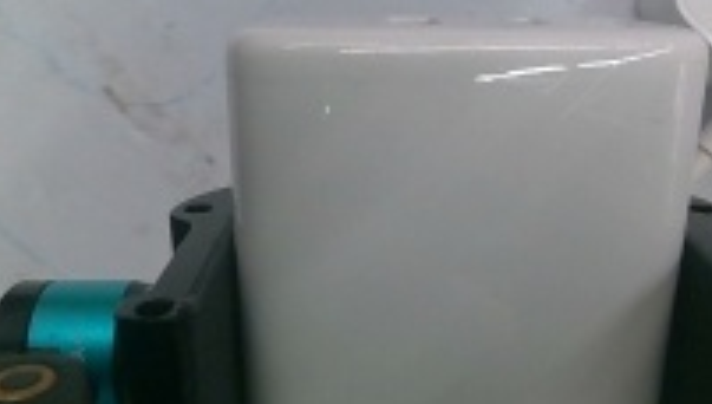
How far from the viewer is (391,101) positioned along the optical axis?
7.9 cm

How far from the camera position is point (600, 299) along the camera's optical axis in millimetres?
84

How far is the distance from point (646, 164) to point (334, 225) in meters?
0.034

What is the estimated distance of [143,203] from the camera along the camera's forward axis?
236 millimetres

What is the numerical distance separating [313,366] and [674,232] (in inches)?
1.69

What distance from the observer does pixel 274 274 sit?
0.279 feet

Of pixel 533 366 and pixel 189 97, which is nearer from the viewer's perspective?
pixel 533 366

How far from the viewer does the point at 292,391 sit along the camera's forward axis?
8.8 cm

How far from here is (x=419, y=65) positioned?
0.078 m

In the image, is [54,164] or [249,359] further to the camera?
[54,164]

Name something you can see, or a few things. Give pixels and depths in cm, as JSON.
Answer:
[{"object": "charger block", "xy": [465, 253], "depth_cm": 8.3}]

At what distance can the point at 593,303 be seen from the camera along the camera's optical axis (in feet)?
0.278

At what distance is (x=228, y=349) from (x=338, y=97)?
1.23 inches

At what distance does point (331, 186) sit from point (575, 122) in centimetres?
2.6

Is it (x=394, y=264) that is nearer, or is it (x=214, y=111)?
(x=394, y=264)

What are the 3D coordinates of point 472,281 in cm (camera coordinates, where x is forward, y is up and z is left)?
(8.4, -0.9, -1.3)

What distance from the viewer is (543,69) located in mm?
78

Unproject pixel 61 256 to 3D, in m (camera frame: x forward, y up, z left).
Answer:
(0.240, -0.017, 0.091)
